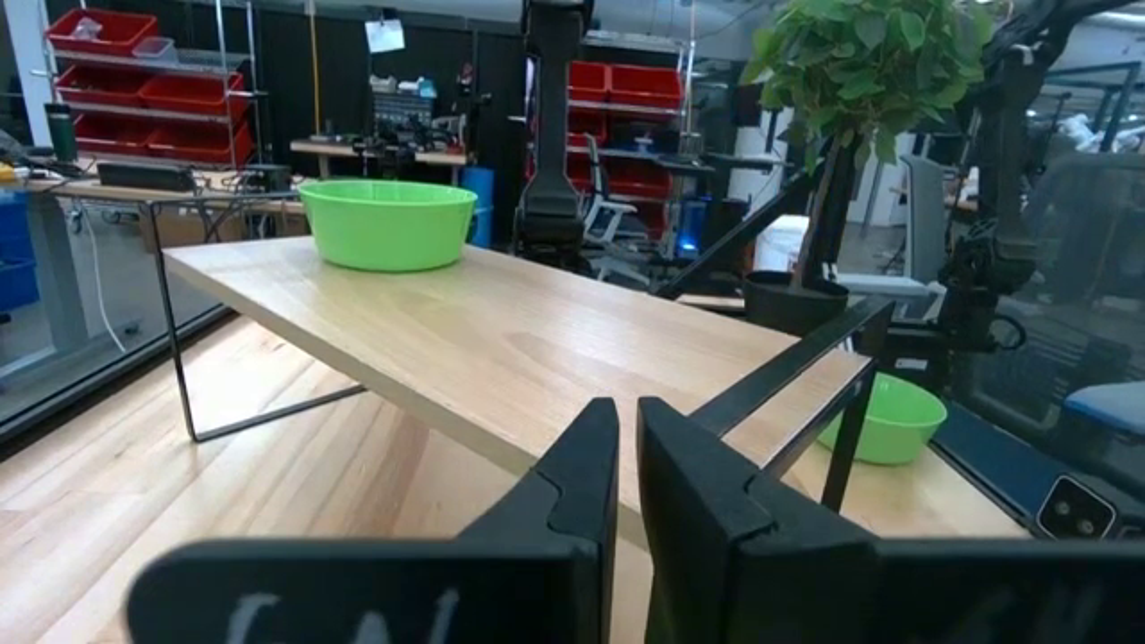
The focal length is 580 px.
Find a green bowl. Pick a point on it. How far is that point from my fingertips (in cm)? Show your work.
Where the fingertips would meet: at (631, 429), depth ≈ 11.0 cm
Green bowl: at (387, 224), depth ≈ 36.3 cm
Ahead = object depth - fingertip depth = 36.3 - 11.0 = 25.3 cm
Right of the fingertips ≈ -12.9 cm
Down from the fingertips ≈ -8.4 cm
Total distance = √(ahead² + right² + down²) = √(25.3² + (-12.9)² + (-8.4)²) = 29.6 cm
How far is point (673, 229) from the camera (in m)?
3.584
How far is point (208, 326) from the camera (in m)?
0.682
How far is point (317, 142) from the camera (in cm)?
346.8
